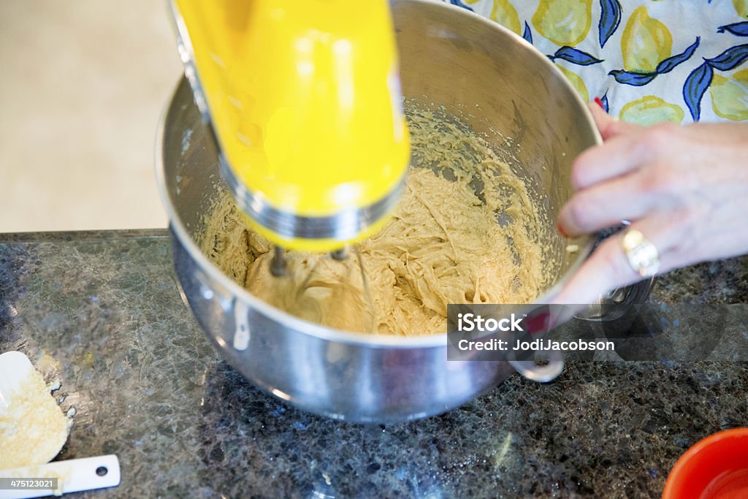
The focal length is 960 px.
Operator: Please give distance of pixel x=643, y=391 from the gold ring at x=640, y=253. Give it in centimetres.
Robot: 12.9
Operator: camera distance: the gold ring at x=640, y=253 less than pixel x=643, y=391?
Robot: yes
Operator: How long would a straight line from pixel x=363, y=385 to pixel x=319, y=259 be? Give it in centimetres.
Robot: 12.5
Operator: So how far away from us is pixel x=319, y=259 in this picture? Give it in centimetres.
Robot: 51.7
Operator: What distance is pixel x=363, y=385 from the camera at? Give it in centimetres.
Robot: 40.6
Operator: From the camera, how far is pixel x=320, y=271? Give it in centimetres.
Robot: 51.5
